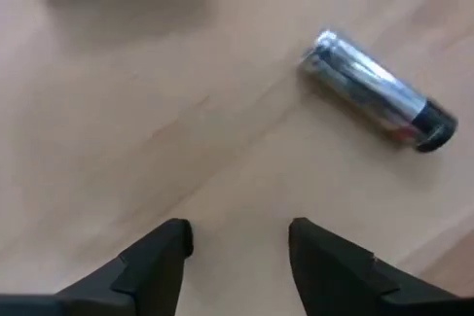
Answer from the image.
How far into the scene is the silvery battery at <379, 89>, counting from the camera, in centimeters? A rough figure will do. 9 cm.
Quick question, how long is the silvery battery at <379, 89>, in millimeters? 51 mm.
